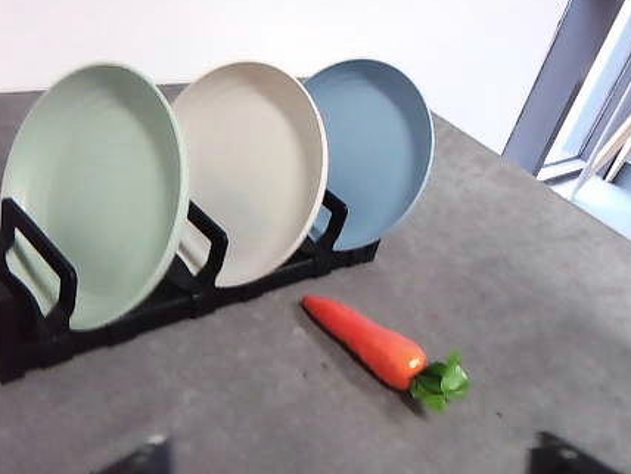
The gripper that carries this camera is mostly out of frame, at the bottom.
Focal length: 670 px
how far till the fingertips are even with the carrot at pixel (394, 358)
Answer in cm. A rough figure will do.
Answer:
It's 40 centimetres.
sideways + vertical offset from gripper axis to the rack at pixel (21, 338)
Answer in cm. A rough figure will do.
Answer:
In the gripper frame, pointing the fingers straight at the rack at pixel (21, 338) calls for a shift of 24 centimetres left and 11 centimetres down.
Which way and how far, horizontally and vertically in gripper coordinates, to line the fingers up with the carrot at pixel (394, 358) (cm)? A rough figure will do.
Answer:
The gripper should go 3 centimetres right and 15 centimetres down.
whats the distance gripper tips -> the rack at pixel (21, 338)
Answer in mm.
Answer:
About 421 millimetres.
